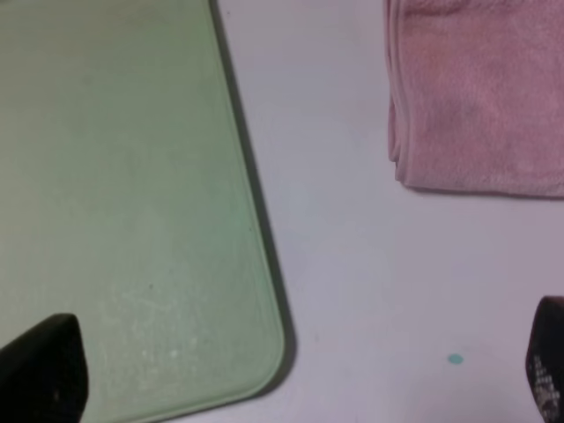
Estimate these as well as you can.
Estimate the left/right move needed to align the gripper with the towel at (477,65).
Right by 12.0 centimeters.
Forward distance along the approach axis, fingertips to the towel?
25.2 centimeters.
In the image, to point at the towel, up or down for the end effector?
Up.
